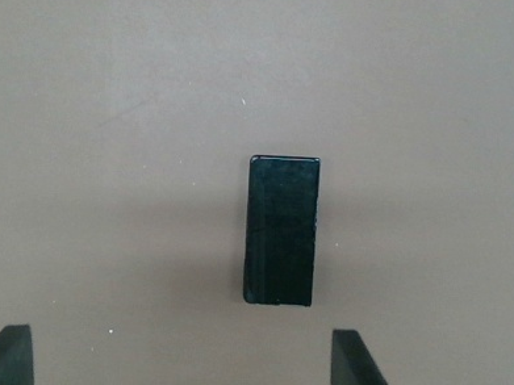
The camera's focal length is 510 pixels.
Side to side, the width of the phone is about 71 mm.
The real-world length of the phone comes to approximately 154 mm.
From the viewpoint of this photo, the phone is 528 mm away.
